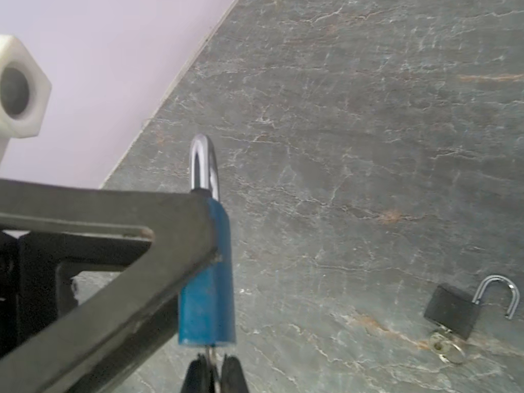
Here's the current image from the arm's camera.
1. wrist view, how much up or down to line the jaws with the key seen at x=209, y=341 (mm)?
up 17
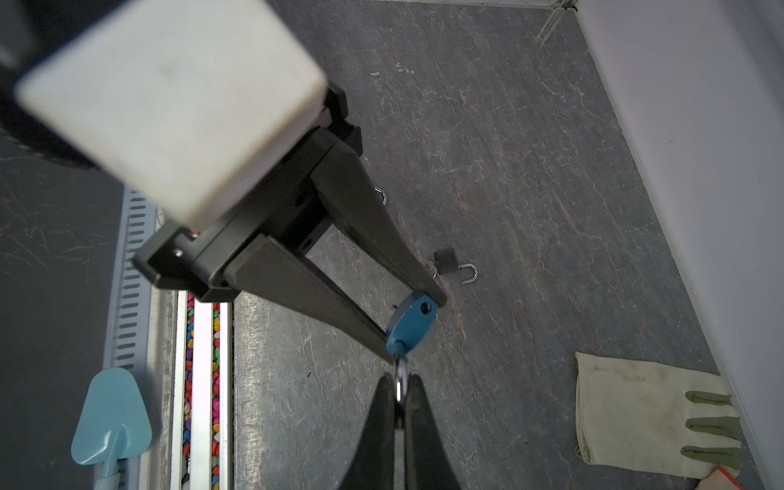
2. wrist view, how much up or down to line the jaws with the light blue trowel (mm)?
down 206
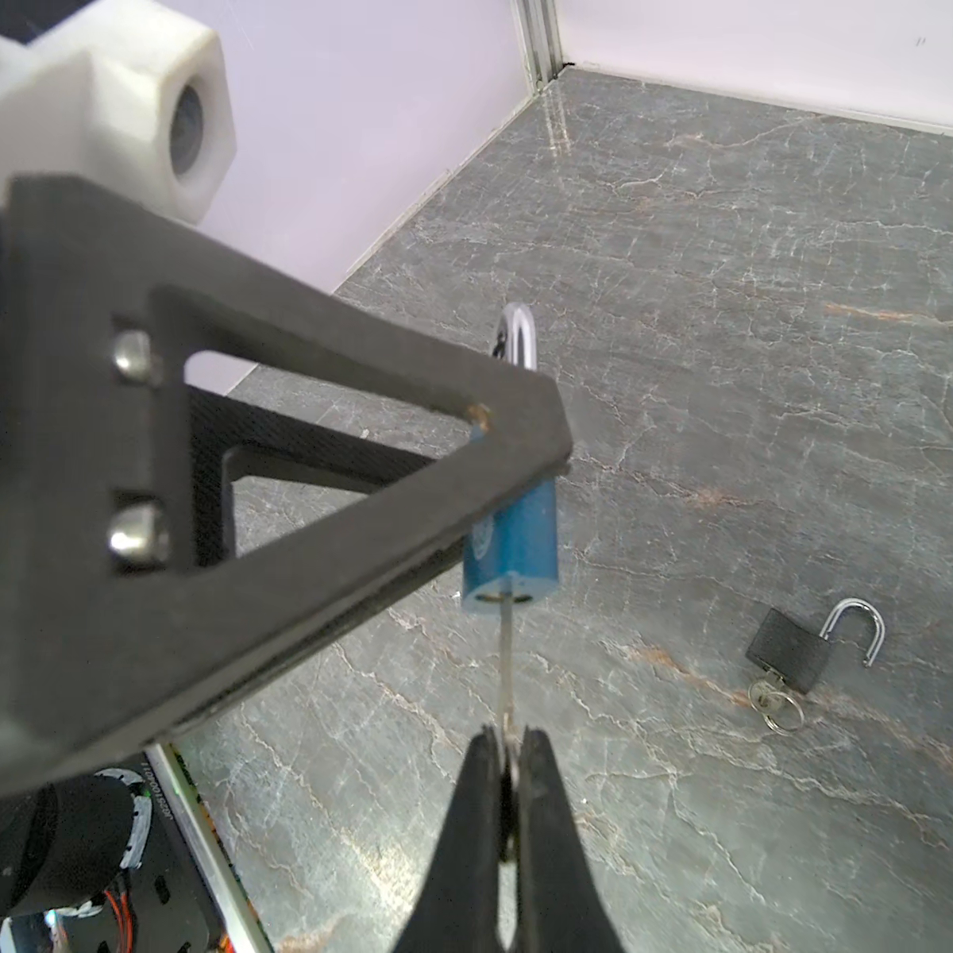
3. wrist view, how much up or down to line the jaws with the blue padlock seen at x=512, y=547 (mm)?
up 32
